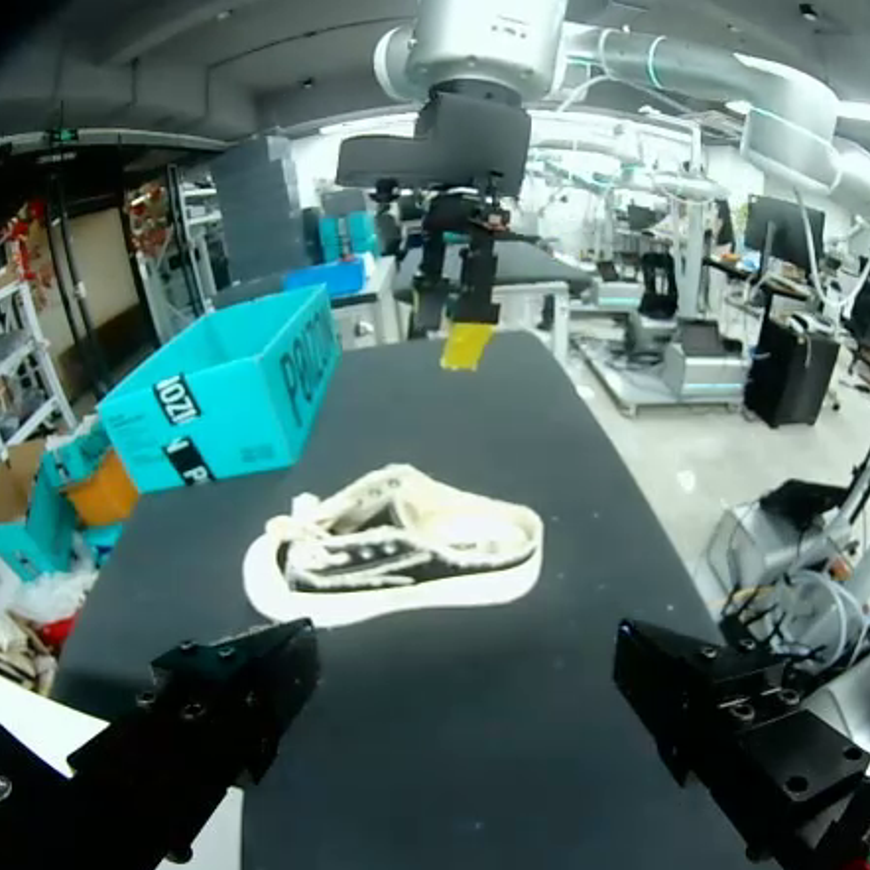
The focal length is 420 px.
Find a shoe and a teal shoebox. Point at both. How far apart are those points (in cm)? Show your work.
Shoe: pixel (402, 540), depth ≈ 27.6 cm
Teal shoebox: pixel (223, 402), depth ≈ 43.6 cm
Difference across the image ≈ 28.3 cm
Depth difference = 43.6 − 27.6 = 16.0 cm
Straight-line distance = √(difference across the image² + depth difference²) = √(28.3² + 16.0²) = 32.5 cm
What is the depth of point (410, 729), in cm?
25.7
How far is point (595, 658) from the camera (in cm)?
28.9
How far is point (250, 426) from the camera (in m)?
0.463
